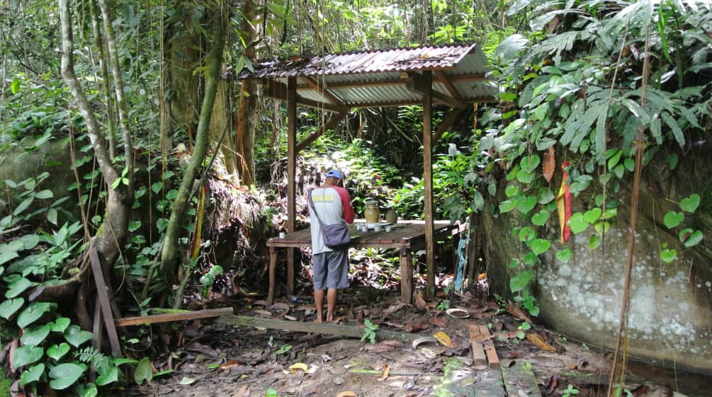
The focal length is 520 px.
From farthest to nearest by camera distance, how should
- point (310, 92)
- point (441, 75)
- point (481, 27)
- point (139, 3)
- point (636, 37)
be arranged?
point (481, 27), point (310, 92), point (441, 75), point (139, 3), point (636, 37)

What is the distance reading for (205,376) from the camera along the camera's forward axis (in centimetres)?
452

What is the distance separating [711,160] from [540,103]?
4.64 ft

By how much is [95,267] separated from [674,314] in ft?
16.2

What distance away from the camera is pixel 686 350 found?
4410 millimetres

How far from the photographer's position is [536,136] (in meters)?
4.67

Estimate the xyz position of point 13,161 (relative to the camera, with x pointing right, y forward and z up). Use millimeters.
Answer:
(-3314, 5043, 357)

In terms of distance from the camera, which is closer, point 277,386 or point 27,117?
point 277,386

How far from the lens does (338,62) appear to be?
607 centimetres

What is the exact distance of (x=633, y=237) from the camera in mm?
2217

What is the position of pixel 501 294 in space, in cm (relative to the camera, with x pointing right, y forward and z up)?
(161, 578, -106)

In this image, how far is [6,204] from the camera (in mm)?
4789

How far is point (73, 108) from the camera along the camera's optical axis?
227 inches

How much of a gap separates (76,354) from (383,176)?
6802 millimetres

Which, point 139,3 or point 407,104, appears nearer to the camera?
point 139,3

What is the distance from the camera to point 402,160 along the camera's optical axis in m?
11.0

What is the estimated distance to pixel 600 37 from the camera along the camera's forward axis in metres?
4.06

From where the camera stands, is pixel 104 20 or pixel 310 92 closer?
pixel 104 20

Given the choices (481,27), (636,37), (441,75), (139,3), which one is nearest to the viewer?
(636,37)

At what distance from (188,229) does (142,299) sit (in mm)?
943

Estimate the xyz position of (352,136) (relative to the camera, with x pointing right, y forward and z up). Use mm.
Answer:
(-72, 10586, 1267)

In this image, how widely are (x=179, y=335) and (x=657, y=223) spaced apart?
448cm

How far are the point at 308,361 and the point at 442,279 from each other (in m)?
3.57
